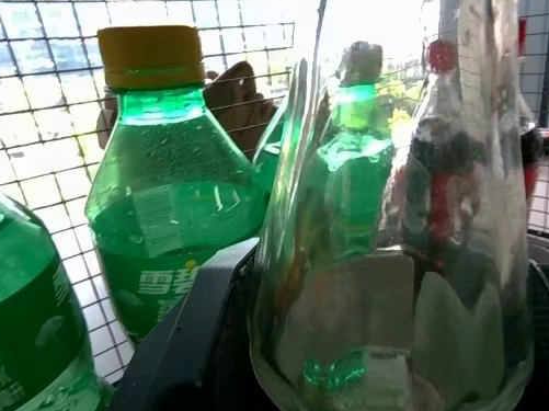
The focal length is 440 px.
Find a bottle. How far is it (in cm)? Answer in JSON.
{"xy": [175, 196], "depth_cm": 13.1}
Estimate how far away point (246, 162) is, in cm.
15.5
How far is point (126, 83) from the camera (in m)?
0.126
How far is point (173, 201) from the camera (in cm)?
13.1
